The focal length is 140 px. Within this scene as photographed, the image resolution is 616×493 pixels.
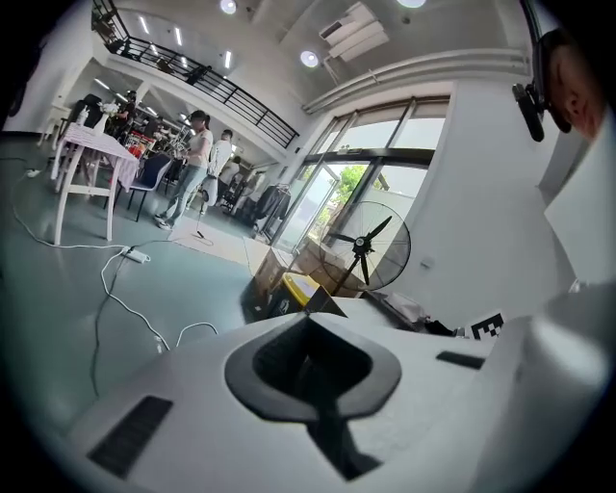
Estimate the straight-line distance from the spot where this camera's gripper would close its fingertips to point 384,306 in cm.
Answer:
55.0

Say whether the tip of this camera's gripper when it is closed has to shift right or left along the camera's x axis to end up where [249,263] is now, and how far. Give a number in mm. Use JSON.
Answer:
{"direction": "left", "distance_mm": 873}

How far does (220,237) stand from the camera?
2.33 meters

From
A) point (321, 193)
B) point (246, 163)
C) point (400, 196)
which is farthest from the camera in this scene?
point (246, 163)

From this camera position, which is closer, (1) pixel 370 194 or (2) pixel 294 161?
(1) pixel 370 194

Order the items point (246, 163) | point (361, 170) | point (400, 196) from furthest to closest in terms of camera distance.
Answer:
1. point (246, 163)
2. point (361, 170)
3. point (400, 196)

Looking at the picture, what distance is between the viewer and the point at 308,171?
157.43 inches

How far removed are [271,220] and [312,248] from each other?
2.74 meters

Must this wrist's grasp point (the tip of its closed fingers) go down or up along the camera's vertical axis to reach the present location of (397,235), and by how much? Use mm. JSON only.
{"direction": "up", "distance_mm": 126}

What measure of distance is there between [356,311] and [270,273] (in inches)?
48.21

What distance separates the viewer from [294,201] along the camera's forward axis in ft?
11.80

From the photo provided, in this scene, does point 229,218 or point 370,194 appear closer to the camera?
point 370,194

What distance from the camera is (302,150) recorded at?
4.12 m

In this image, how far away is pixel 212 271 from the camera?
1.43 m

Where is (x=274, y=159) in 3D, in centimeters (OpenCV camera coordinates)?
(-115.8, -303.6, 471.4)

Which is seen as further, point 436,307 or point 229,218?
point 229,218

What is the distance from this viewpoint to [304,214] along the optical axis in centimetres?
369.8

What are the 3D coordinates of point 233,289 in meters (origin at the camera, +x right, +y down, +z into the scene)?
(-0.768, 0.475, 1.384)

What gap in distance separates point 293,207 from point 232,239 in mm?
1658

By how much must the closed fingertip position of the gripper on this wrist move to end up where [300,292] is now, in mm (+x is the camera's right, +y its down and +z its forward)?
(-51, 270, 830)

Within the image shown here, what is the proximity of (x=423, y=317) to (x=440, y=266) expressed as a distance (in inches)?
30.25

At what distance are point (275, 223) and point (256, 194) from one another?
4.465ft

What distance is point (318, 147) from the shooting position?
4.14 metres

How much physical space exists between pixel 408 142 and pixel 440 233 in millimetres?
1939

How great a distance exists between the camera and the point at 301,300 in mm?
888

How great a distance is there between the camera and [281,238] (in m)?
3.64

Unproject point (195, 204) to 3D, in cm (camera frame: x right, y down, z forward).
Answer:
(-274.7, -97.3, 301.4)
